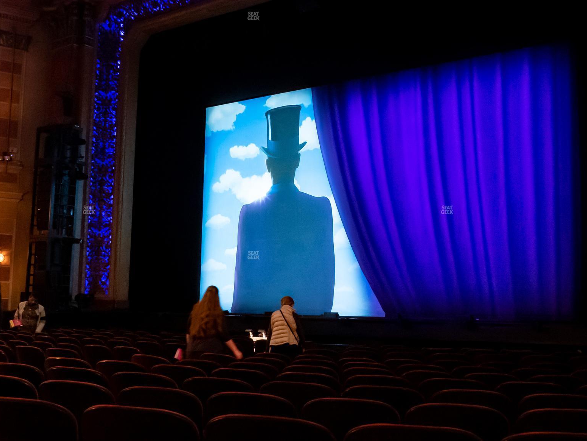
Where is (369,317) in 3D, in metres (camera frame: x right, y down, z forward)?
(1.41, 1.79, 12.19)

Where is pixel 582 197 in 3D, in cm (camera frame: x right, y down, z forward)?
(466, -37, 1039)

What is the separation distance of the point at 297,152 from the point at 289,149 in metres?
0.23

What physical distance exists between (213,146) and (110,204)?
115 inches

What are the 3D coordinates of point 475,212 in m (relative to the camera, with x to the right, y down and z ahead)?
(3.21, -0.14, 11.50)

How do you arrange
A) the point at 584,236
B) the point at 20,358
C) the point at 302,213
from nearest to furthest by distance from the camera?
the point at 20,358 < the point at 584,236 < the point at 302,213

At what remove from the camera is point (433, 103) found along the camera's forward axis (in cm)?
1217

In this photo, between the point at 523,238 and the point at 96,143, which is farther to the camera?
the point at 96,143

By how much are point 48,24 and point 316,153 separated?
765cm

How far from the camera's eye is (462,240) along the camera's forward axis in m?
11.6

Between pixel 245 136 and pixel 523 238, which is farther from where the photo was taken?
pixel 245 136

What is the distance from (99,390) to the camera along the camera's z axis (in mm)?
2923

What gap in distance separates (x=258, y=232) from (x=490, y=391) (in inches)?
434

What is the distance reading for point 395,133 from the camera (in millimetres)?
12588

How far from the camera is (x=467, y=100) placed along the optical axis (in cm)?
1183

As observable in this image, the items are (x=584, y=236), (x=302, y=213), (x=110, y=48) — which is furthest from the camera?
(x=110, y=48)

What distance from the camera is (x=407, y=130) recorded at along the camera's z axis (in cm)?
1244

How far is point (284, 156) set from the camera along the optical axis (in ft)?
45.6

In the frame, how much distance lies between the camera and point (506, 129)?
11.3m

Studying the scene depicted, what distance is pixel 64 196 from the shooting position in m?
15.0

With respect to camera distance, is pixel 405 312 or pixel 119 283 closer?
pixel 405 312

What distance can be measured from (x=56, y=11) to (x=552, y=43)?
11.3 metres

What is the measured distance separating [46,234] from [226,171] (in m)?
4.03
